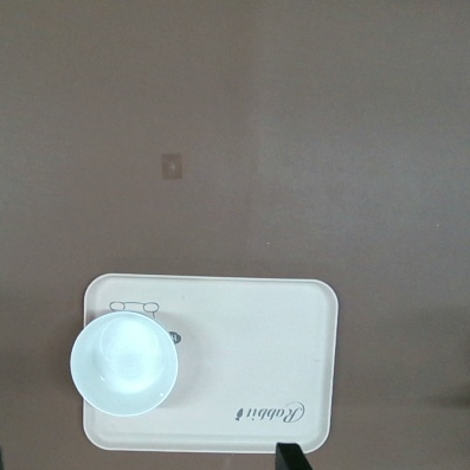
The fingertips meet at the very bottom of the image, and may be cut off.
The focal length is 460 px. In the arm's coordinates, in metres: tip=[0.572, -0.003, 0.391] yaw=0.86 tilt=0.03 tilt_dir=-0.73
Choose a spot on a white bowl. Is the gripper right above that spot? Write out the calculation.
White bowl: pixel (123, 360)
Spot straight below the gripper: (162, 292)
Offset right in the picture ≈ -0.048 m
Offset up in the picture ≈ -0.079 m
Picture right, in the arm's axes = (cos(yaw), sin(yaw)) = (cos(0.86), sin(0.86)) = (0.652, 0.758)
Picture up, in the arm's axes = (-sin(yaw), cos(yaw)) = (-0.758, 0.652)
Move = offset right × picture right + offset up × picture up = -0.048 × (0.652, 0.758) + (-0.079) × (-0.758, 0.652) = (0.029, -0.088) m
New position = tip + move = (0.572, -0.003) + (0.029, -0.088) = (0.601, -0.091) m
Distance to move = √(0.029² + (-0.088)²) = 0.093 m
Lined up (within 0.02 m)? 0.093 ≥ 0.02, so no
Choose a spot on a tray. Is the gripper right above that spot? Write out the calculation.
Tray: pixel (255, 339)
Spot straight below the gripper: (162, 292)
Offset right in the picture ≈ 0.113 m
Offset up in the picture ≈ -0.060 m
Picture right, in the arm's axes = (cos(yaw), sin(yaw)) = (cos(0.86), sin(0.86)) = (0.652, 0.758)
Picture up, in the arm's axes = (-sin(yaw), cos(yaw)) = (-0.758, 0.652)
Move = offset right × picture right + offset up × picture up = 0.113 × (0.652, 0.758) + (-0.060) × (-0.758, 0.652) = (0.119, 0.047) m
New position = tip + move = (0.572, -0.003) + (0.119, 0.047) = (0.691, 0.044) m
Distance to move = √(0.119² + 0.047²) = 0.128 m
Lined up (within 0.02 m)? 0.128 ≥ 0.02, so no
